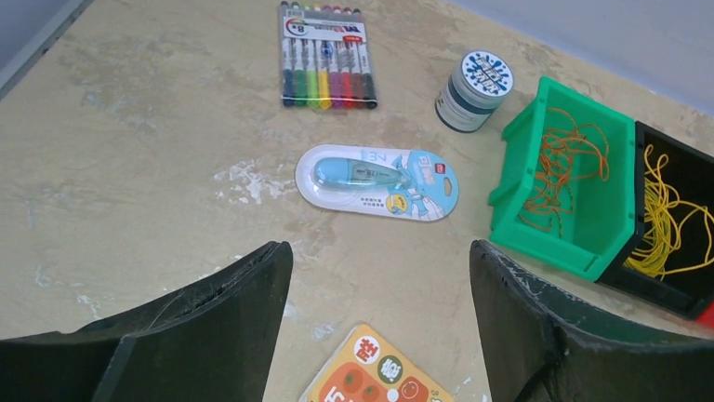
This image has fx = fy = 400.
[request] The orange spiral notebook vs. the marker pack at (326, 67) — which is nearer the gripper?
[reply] the orange spiral notebook
